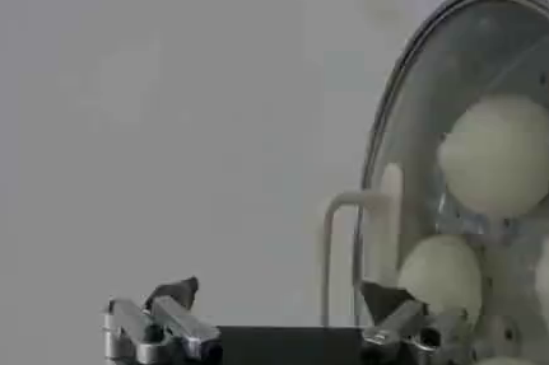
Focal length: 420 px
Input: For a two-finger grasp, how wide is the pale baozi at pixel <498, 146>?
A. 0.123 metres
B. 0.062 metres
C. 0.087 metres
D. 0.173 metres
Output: B.
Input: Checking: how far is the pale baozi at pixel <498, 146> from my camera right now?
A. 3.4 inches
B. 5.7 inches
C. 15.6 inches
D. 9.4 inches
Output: D.
